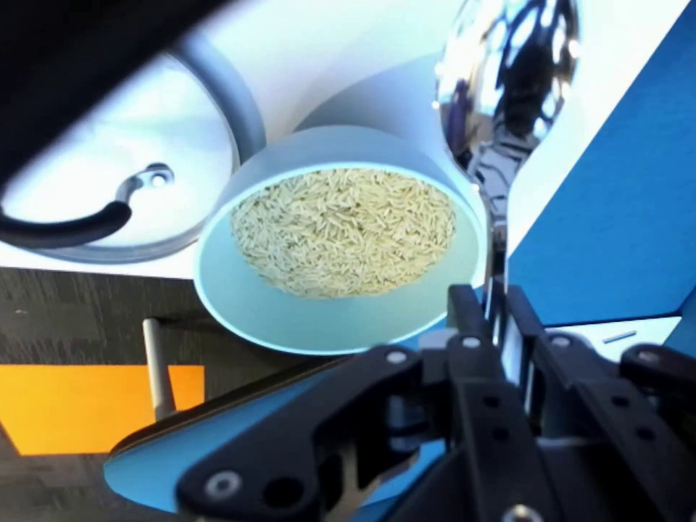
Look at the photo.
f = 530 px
shallower of the silver spoon at pixel [510, 80] and the spot at pixel [644, 193]	The silver spoon at pixel [510, 80].
the spot at pixel [615, 179] distance from lens	23.2 in.
sensor-to-spot at pixel [289, 430] distance	3.8 in.
z offset the spot at pixel [665, 175] from the spot at pixel [663, 454]	20.0 in.
the silver spoon at pixel [510, 80] / the spot at pixel [615, 179] distance	20.3 in.
the spot at pixel [168, 86] range from camera	10.6 in.
the spot at pixel [167, 45] to the spot at pixel [644, 193] dist	22.0 in.
